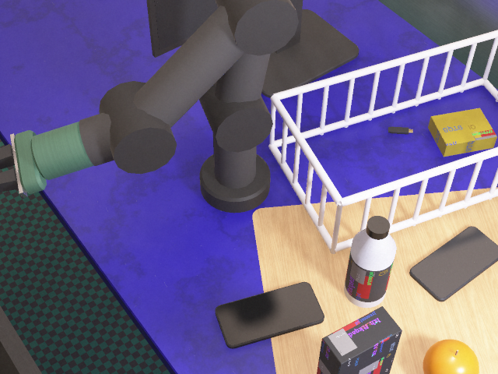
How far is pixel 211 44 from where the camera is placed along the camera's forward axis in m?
1.025

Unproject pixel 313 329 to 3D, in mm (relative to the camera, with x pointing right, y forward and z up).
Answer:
(90, 1132, -200)

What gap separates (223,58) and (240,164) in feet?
0.729

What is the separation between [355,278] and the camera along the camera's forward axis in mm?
1115

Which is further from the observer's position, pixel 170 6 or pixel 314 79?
pixel 314 79

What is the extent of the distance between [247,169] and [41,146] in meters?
0.316

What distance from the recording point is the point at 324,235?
1.222 metres

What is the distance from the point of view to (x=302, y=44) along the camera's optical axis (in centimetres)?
151.5

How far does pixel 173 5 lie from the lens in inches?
48.87

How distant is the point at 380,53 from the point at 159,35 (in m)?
0.463

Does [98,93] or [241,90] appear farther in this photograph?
[98,93]

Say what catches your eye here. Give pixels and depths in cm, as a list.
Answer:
- phone [268,315]: 113.7 cm
- plug [399,130]: 137.7 cm

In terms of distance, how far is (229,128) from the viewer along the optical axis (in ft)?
3.695

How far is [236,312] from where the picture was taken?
1140 millimetres

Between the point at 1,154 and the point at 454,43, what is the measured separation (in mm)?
751

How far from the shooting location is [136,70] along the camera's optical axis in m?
1.480

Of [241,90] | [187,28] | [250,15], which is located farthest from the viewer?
[187,28]

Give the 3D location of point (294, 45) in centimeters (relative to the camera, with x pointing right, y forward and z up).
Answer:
(8.5, 151.3, 26.5)
